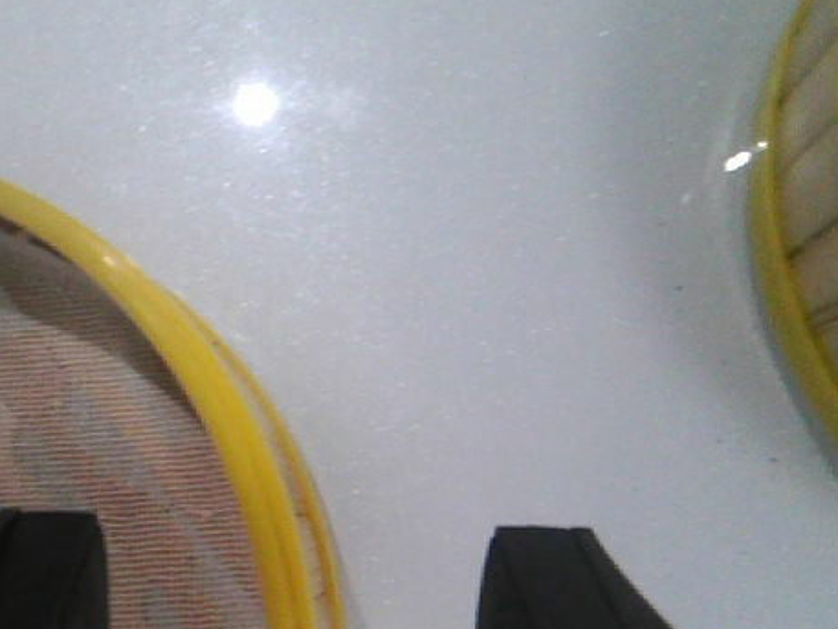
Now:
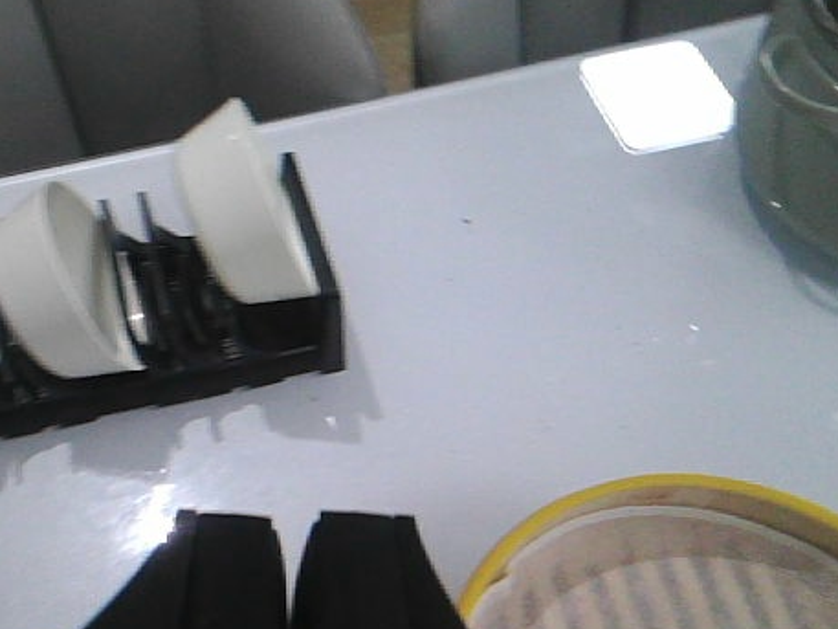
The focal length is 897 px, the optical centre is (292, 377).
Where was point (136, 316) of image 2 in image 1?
out of view
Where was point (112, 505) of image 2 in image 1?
out of view
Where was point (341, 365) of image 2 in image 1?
out of view
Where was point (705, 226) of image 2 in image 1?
out of view
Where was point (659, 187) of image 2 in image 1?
out of view
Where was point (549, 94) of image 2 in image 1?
out of view
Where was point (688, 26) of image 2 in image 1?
out of view
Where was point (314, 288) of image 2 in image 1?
out of view
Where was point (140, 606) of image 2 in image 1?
on the gripper
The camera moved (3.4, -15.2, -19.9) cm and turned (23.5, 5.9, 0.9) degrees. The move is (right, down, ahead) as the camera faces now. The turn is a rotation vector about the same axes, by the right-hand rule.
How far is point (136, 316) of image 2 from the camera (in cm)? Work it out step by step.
Match in image 1: out of view, so can't triangulate
Estimated depth ≈ 54.4 cm
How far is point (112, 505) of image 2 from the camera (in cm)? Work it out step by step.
Match in image 1: out of view, so can't triangulate
Estimated depth ≈ 52.4 cm
